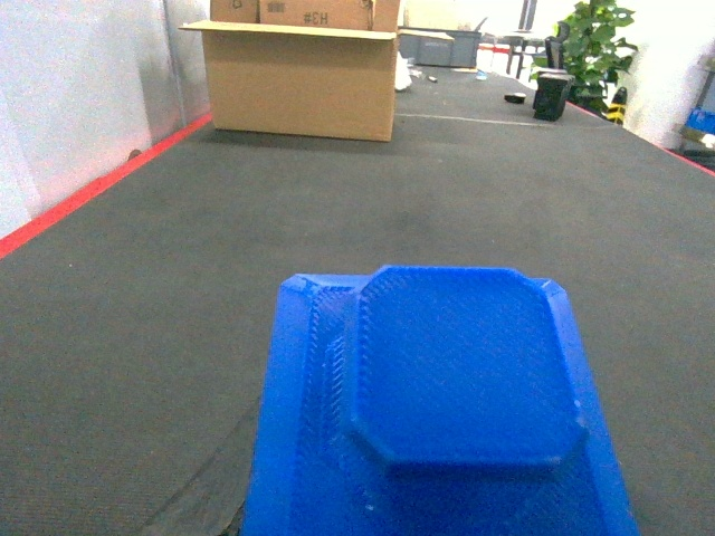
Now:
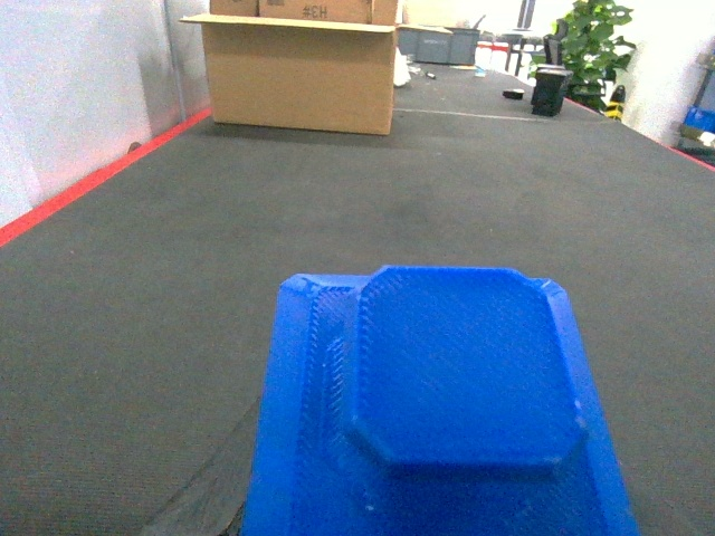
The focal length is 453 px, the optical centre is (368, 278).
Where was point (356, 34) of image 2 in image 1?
[357, 40]
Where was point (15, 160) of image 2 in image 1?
[13, 170]
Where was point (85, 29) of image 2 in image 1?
[85, 38]
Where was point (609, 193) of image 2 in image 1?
[612, 201]
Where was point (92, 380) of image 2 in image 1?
[89, 399]
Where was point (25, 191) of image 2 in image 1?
[24, 203]
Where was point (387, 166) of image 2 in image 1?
[388, 174]
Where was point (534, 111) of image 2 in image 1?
[536, 115]
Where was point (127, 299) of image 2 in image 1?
[126, 314]
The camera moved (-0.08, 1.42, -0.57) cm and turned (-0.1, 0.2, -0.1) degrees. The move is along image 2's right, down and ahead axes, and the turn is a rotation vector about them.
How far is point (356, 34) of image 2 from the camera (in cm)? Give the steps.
Match in image 1: (357, 40)
Lens distortion: small
Corrected for the turn = (357, 40) rotated by (0.1, -0.2, 0.1) degrees = (356, 39)
Parallax in y = 39 - 34 = 5 px, too small to triangulate
Depth ≈ 103.1 cm
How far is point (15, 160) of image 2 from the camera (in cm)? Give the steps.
Match in image 1: (13, 170)
Lens distortion: small
Corrected for the turn = (13, 170) rotated by (0.1, -0.2, 0.1) degrees = (10, 168)
Parallax in y = 168 - 160 = 8 px, too small to triangulate
Depth ≈ 66.0 cm
